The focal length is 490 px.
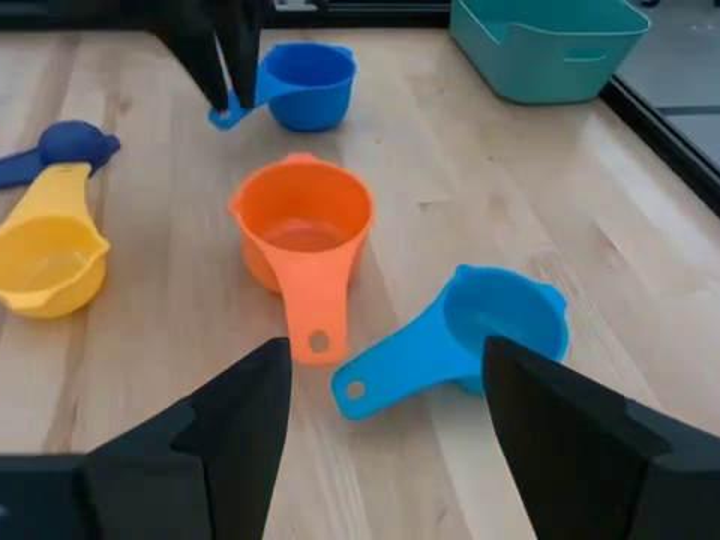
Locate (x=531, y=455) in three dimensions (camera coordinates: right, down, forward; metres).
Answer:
(0.030, 0.032, 0.085)

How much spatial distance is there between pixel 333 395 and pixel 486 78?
0.397m

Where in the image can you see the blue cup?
(305, 83)

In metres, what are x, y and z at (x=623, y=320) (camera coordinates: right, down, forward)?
(0.175, 0.034, 0.330)

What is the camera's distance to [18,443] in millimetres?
230

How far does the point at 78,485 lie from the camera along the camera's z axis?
3.4cm

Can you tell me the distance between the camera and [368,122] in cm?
44.7

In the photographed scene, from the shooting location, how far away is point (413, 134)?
1.452 feet

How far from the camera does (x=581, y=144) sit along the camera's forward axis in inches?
18.22

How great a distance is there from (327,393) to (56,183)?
224 mm

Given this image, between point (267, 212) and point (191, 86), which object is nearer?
point (267, 212)

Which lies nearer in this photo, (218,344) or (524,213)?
(218,344)

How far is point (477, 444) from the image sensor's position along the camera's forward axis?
0.856ft

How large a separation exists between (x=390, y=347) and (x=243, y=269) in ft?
0.403

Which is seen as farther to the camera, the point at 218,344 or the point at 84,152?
the point at 84,152

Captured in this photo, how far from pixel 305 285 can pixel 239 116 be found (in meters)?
0.179

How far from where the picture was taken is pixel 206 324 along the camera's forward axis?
0.288 metres

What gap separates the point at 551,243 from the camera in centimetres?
37.1
